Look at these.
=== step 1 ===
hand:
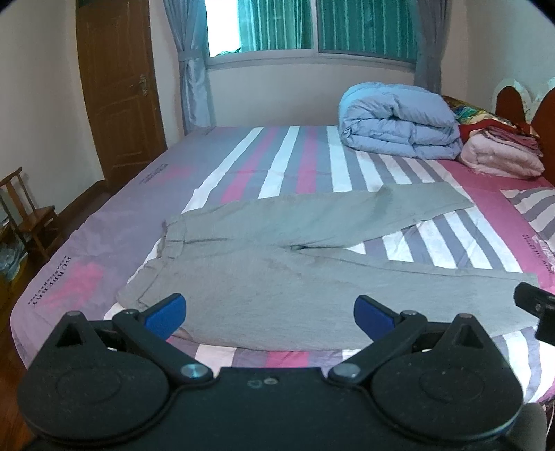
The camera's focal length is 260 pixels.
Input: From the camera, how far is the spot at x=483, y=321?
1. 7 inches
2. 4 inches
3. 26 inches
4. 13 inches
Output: 4
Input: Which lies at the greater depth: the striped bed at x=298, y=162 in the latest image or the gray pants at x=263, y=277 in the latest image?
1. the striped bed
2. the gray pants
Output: 1
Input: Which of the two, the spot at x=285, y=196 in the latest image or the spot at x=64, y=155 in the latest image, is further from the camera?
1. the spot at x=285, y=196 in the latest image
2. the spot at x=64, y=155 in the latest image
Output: 2
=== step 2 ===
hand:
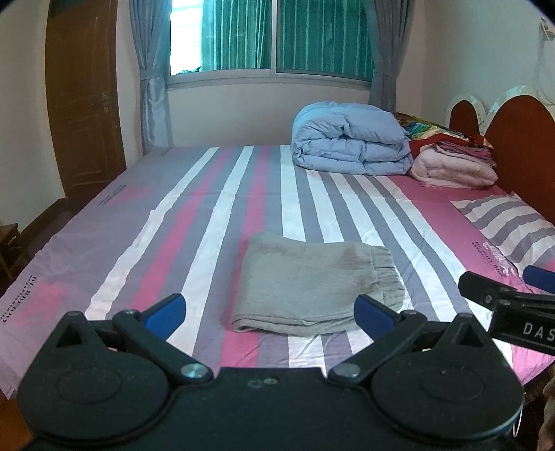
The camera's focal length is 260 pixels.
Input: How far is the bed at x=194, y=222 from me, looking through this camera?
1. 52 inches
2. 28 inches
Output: 2
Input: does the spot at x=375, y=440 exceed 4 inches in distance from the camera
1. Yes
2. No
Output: 2
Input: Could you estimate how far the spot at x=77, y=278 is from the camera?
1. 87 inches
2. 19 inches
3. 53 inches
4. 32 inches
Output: 2
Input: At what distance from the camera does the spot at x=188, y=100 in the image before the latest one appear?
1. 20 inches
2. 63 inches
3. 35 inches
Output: 2
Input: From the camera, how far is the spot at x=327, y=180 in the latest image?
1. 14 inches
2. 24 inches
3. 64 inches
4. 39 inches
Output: 4
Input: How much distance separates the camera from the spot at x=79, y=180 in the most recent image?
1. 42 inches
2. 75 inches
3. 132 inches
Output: 2
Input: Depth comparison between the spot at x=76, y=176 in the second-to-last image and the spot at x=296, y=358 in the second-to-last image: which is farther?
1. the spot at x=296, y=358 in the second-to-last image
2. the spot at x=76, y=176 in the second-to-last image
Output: 2
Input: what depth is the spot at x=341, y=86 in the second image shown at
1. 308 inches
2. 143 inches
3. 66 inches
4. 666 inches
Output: 3
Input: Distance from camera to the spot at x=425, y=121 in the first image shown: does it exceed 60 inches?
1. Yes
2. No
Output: 2
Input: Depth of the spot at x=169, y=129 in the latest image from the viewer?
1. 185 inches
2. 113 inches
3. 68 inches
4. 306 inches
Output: 3
